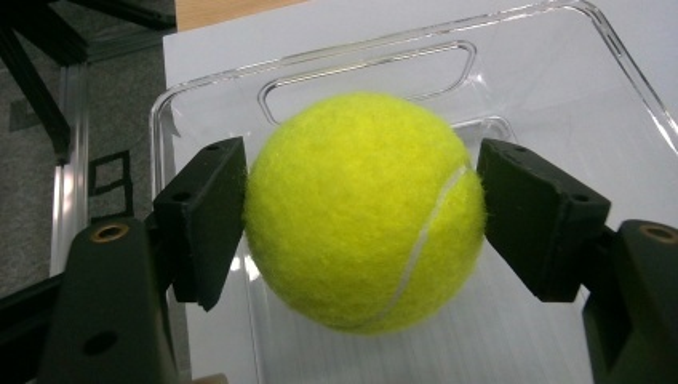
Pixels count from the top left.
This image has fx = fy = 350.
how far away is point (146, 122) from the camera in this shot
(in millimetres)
1028 mm
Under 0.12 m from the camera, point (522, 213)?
yes
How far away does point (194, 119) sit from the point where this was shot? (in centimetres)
14.0 cm
